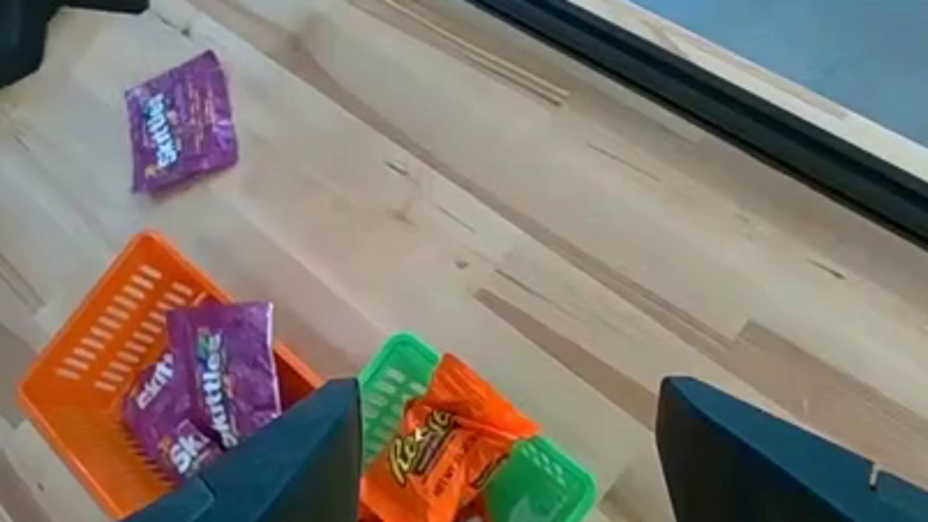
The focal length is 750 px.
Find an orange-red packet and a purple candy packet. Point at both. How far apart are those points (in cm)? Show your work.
Orange-red packet: at (442, 460), depth ~ 31.2 cm
Purple candy packet: at (185, 144), depth ~ 47.9 cm
Gap across the image ~ 23.3 cm
Depth gap = 47.9 - 31.2 = 16.7 cm
Straight-line distance = sqrt(gap across the image**2 + depth gap**2) = sqrt(23.3**2 + 16.7**2) = 28.7 cm
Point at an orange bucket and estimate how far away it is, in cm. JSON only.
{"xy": [93, 361], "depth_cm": 41.4}
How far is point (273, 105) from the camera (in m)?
0.47
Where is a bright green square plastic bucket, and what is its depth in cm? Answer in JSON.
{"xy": [543, 488], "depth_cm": 33.3}
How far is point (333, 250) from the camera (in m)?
0.43
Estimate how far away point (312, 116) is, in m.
0.46
